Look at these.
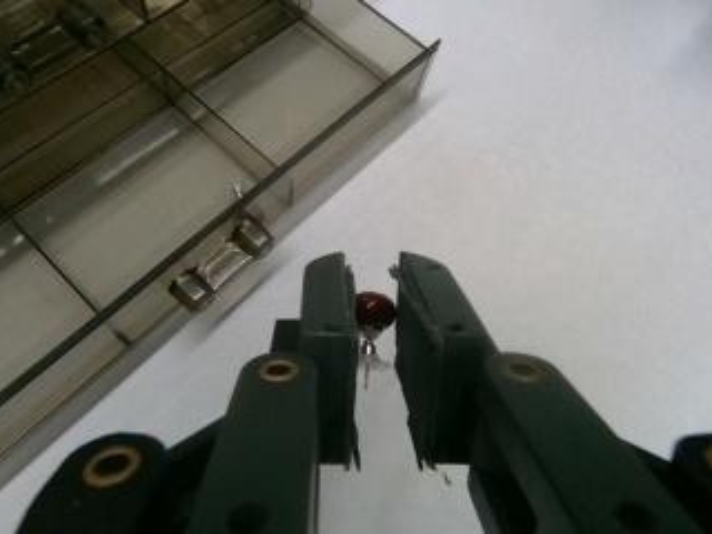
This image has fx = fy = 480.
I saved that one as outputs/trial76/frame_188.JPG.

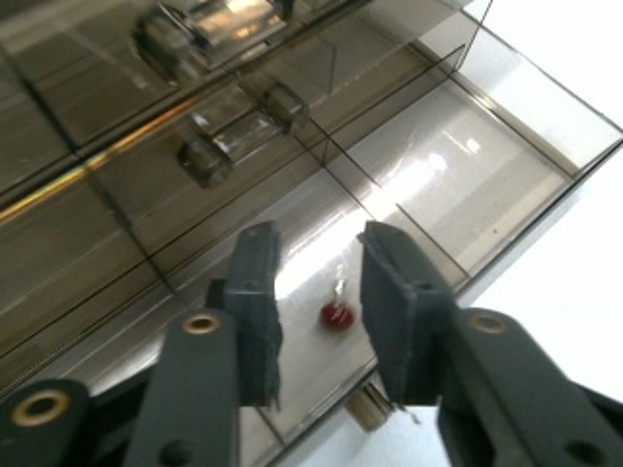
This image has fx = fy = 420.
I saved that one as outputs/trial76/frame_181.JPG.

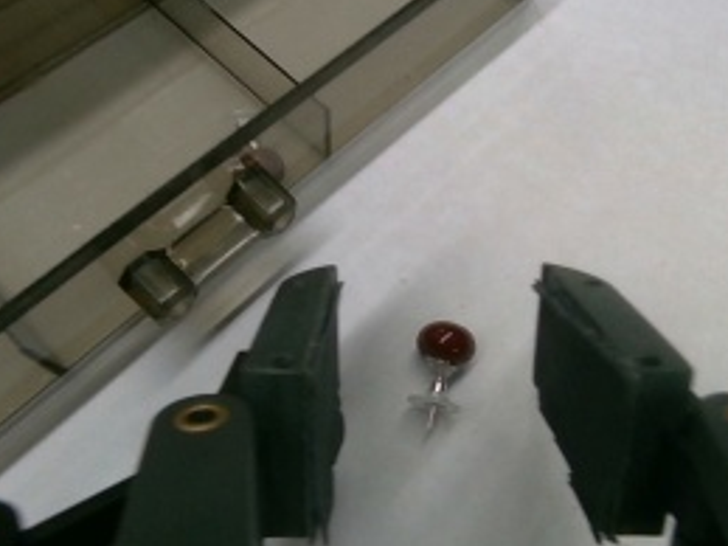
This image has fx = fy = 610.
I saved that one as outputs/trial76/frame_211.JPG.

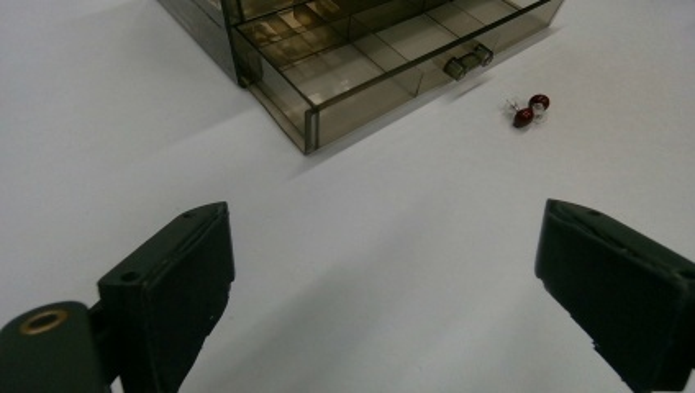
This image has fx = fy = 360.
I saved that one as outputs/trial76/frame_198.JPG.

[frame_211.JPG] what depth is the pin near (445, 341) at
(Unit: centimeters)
11.6 centimeters.

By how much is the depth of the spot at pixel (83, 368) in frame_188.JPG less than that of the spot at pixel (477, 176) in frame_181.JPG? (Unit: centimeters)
3.6 centimeters.

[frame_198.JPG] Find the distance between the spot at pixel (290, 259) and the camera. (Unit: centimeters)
15.0 centimeters.

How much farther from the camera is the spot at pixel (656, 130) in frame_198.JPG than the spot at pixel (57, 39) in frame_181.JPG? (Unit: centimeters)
15.1 centimeters.

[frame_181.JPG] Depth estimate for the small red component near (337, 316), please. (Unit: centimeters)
13.8 centimeters.

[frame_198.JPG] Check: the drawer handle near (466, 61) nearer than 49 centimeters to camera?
Yes.

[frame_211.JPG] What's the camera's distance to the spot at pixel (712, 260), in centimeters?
13.6 centimeters.

